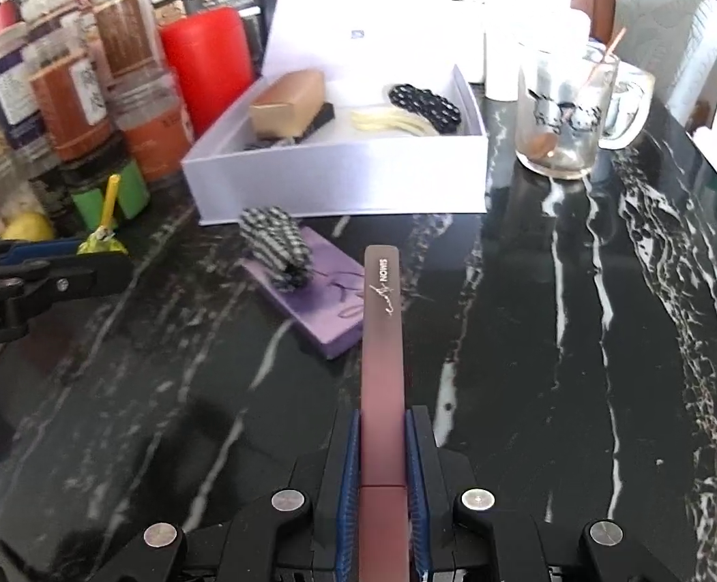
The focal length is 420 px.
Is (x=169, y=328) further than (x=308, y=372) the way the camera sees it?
Yes

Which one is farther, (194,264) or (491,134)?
(491,134)

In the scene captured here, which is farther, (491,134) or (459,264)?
(491,134)

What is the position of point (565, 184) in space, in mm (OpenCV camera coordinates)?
(170, -90, 310)

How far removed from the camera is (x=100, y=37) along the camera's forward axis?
29.4cm

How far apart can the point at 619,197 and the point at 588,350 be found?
0.568ft

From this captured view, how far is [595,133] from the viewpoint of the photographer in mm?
279

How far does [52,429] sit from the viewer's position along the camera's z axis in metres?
0.201

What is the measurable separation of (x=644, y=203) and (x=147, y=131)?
0.450 m

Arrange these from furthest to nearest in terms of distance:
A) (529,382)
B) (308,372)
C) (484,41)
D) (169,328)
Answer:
(484,41) > (169,328) > (308,372) > (529,382)

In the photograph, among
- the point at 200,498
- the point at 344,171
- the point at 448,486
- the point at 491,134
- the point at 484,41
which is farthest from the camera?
the point at 484,41

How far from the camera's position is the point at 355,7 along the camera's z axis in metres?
0.436

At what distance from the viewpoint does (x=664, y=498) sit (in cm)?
13.4

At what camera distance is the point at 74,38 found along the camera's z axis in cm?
24.7

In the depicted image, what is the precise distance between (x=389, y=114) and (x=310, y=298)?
24.9 cm

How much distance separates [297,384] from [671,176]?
15.03 inches

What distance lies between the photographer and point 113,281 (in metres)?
0.164

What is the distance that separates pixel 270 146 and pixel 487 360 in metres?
0.281

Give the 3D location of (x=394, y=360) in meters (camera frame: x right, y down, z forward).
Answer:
(0.011, 0.022, 0.130)

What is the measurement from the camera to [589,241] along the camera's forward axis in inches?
10.17

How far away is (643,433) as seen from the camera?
159 mm

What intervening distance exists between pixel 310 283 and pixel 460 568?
0.189 meters

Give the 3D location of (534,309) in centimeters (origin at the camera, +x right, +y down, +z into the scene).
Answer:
(9.9, 1.0, 22.3)
